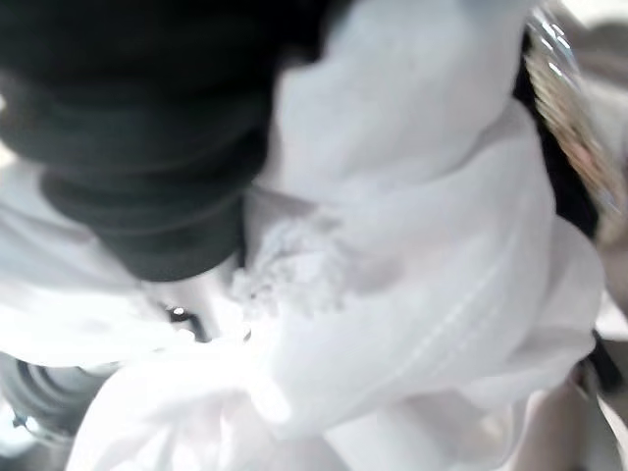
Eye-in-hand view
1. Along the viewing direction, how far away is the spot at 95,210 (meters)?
0.058
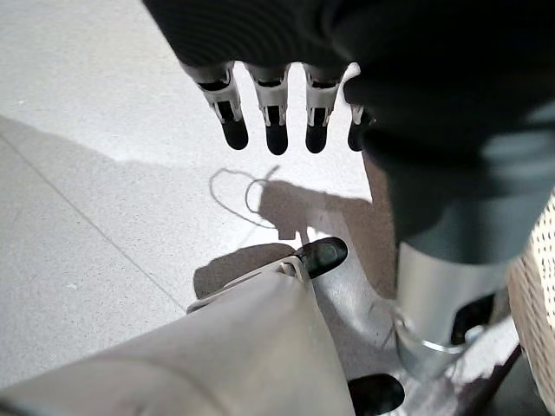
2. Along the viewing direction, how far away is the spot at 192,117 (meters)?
0.601
